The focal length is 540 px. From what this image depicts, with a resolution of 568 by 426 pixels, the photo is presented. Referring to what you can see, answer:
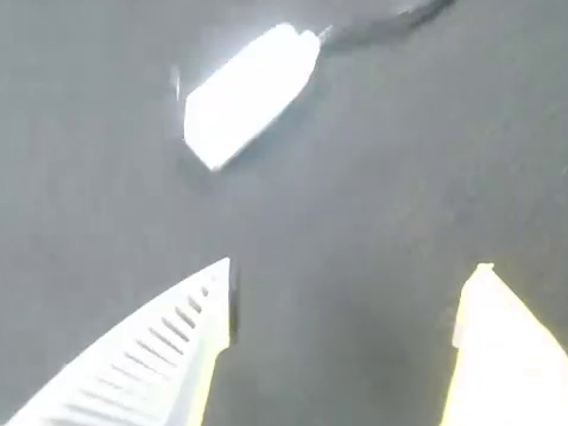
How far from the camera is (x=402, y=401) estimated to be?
0.733 feet

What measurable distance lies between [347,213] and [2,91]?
0.14 m

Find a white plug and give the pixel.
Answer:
(252, 97)

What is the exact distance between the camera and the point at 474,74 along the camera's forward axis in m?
0.22

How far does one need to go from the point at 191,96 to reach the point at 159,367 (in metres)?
0.14

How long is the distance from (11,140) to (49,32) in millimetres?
45

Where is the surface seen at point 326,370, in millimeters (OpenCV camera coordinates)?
(17, 63, 222)

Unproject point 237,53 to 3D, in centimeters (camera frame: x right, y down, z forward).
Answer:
(-1.9, -6.4, 21.5)

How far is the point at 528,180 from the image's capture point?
223 millimetres

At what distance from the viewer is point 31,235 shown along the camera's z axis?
0.21 metres

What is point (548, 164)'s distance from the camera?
0.22m

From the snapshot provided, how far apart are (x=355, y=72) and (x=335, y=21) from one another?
0.02 meters

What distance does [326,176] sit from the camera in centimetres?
21.9

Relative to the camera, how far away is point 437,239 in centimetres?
22.2

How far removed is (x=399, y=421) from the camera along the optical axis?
0.22 metres
